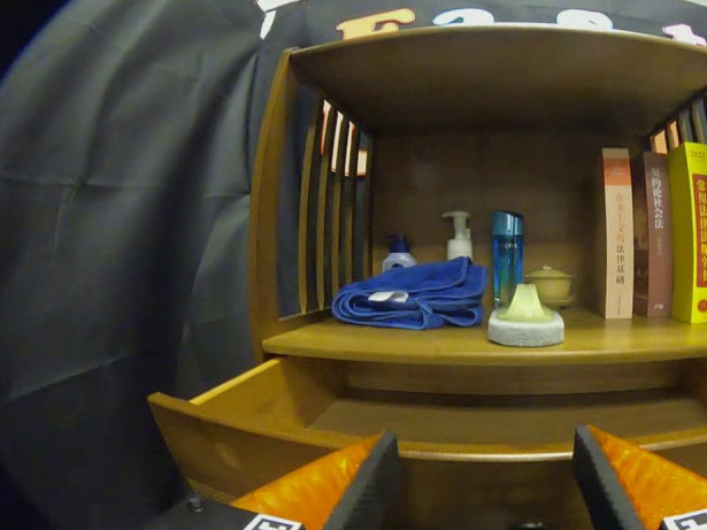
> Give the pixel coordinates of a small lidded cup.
column 555, row 284
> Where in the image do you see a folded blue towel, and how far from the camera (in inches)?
column 412, row 297, 18.5 inches
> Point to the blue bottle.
column 507, row 254
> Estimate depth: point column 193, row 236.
It's roughly 42.7 inches from the lens.
